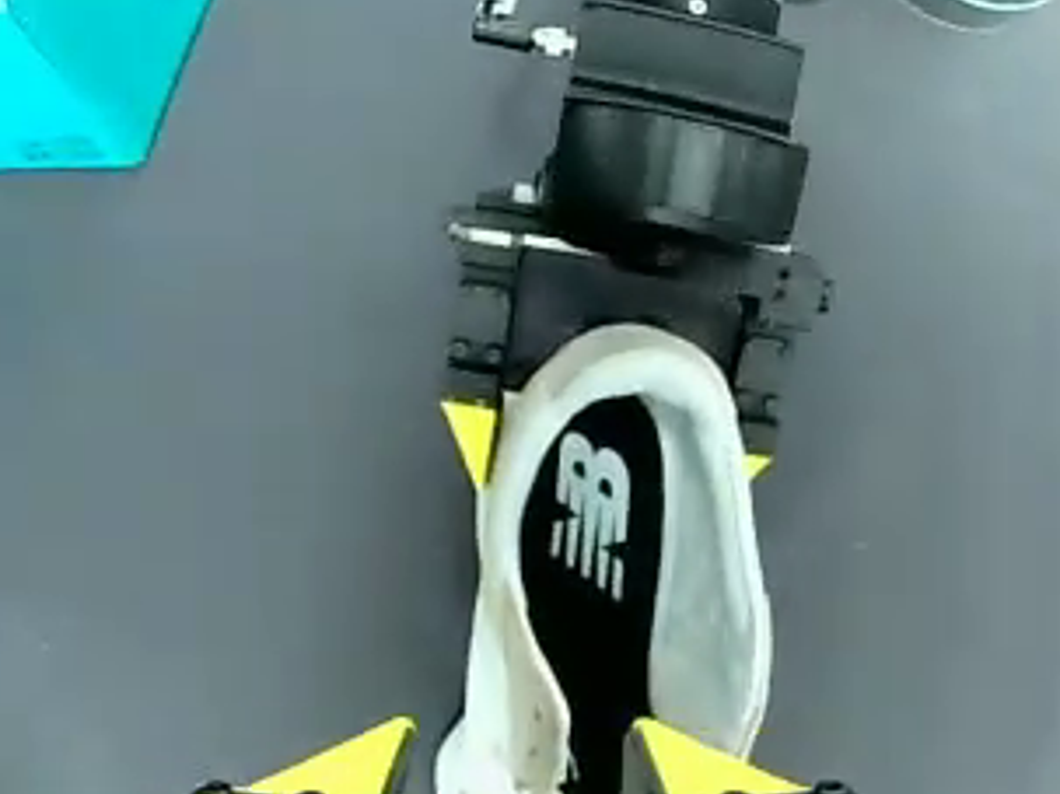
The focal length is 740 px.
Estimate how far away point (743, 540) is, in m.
0.221
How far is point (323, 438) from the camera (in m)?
0.305
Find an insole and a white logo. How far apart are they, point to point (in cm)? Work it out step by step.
Insole: at (589, 547), depth ≈ 26.8 cm
White logo: at (589, 477), depth ≈ 26.8 cm
Gap in the image plane ≈ 2.6 cm
Depth gap = 26.8 - 26.8 = 0.0 cm
Total distance = √(gap in the image plane² + depth gap²) = √(2.6² + 0.0²) = 2.6 cm
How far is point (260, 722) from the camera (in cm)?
28.7
